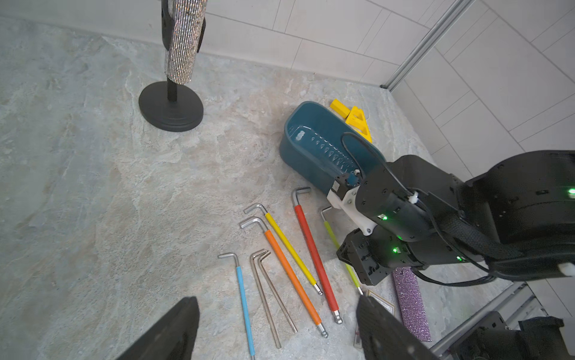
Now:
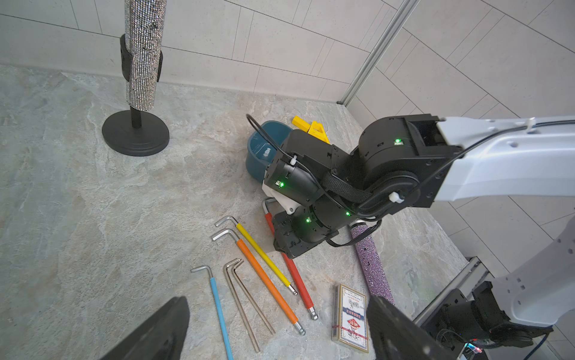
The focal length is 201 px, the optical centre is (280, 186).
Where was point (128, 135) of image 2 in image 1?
[163, 108]
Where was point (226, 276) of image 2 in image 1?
[252, 266]
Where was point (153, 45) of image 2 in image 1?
[197, 9]
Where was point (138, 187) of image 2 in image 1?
[171, 165]
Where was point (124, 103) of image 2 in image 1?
[160, 73]
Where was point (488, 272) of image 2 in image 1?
[534, 297]
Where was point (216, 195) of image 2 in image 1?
[247, 179]
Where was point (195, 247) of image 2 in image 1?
[223, 232]
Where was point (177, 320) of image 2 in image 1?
on the gripper
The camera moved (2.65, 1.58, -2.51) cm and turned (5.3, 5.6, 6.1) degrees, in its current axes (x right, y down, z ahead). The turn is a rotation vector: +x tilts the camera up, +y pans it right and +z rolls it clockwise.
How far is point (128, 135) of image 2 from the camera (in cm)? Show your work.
In image 1: (163, 108)
Lens distortion: small
Without the rotation = (163, 108) rotated by (-5.3, -5.6, -6.1) degrees = (132, 139)
Parallax in x = 132 - 128 = 4 px, too small to triangulate
Depth ≈ 37.4 cm
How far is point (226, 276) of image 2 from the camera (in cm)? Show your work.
In image 1: (252, 266)
Lens distortion: small, but non-square pixels can throw off triangulation
Depth ≈ 31.3 cm
